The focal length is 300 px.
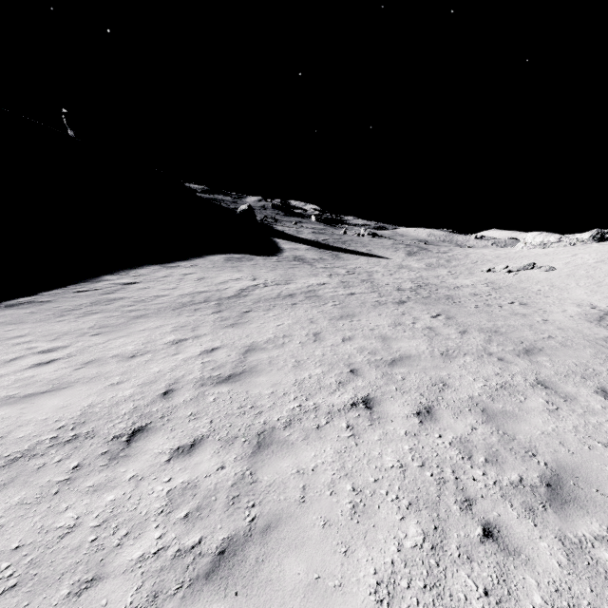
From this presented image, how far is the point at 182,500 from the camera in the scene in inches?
153

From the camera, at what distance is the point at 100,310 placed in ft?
41.5

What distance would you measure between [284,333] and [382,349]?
10.4 feet

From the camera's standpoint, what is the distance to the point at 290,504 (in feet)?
12.4

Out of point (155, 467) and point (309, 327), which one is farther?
point (309, 327)

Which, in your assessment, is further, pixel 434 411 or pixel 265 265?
pixel 265 265

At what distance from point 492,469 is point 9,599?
559 cm

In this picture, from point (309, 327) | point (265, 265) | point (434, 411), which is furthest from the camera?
point (265, 265)

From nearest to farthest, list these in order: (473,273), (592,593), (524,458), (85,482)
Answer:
(592,593)
(85,482)
(524,458)
(473,273)

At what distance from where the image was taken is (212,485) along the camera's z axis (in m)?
4.09

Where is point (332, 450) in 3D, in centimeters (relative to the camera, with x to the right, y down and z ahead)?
(45, 226, 468)

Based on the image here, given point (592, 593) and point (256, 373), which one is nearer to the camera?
point (592, 593)

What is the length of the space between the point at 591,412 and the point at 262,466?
20.1 ft

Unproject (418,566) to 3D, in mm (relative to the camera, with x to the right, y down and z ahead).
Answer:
(1133, 2601, 3010)

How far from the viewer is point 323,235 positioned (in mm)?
57875

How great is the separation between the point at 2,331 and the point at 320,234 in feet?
171

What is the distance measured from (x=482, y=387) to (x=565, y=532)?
349 centimetres

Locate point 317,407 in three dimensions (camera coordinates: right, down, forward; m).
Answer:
(0.26, 1.98, 5.84)

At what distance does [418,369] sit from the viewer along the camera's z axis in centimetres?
746

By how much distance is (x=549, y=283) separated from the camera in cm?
2241

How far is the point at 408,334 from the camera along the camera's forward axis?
9.98 metres

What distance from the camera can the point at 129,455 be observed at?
4680 mm

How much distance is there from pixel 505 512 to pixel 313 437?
104 inches
